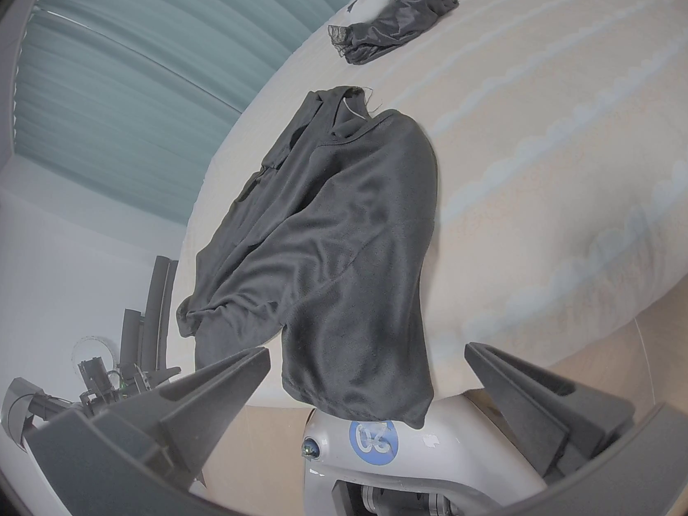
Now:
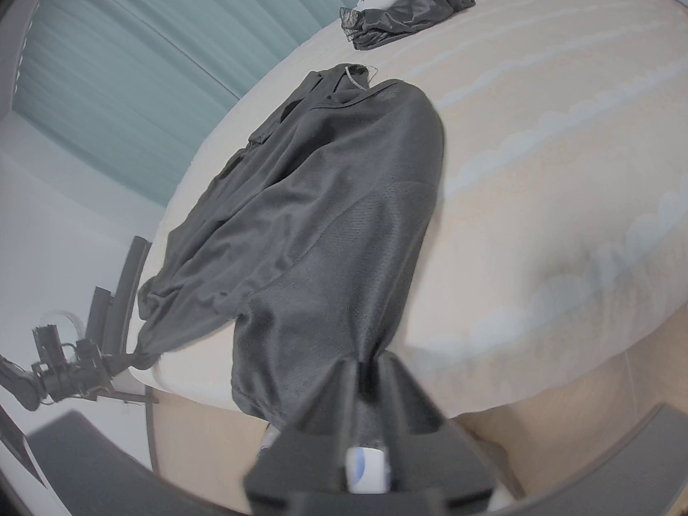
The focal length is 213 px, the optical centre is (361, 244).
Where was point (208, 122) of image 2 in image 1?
[214, 138]
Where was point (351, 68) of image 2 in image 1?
[348, 92]
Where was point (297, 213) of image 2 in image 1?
[320, 237]
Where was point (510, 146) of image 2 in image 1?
[491, 175]
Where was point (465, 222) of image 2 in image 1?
[454, 246]
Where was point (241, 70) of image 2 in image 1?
[238, 84]
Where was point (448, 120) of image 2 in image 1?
[440, 149]
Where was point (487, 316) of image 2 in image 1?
[472, 317]
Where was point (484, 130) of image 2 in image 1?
[469, 160]
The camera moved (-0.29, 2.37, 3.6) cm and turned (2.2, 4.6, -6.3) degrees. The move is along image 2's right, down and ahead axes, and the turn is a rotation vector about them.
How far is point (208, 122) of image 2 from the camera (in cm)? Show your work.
Match in image 1: (214, 138)
Lens distortion: too large to triangulate
Estimated depth ≈ 135.2 cm
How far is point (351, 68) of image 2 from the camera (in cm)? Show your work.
Match in image 1: (348, 92)
Lens distortion: too large to triangulate
Estimated depth ≈ 22.3 cm
